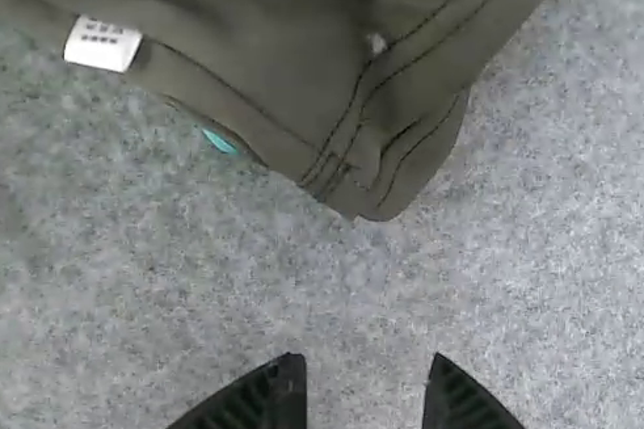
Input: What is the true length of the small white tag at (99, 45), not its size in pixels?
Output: approximately 1.6 cm
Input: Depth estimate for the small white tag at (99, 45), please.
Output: approximately 13.8 cm
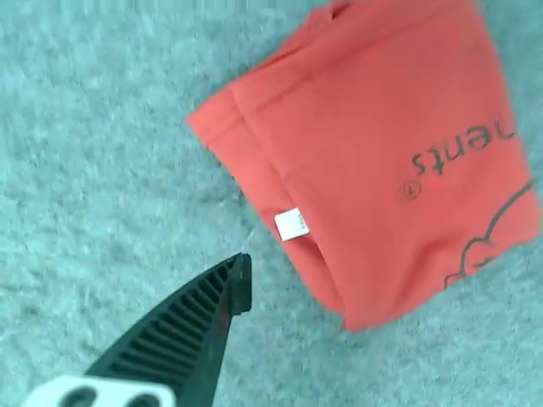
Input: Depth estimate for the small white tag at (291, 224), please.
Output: approximately 20.9 cm
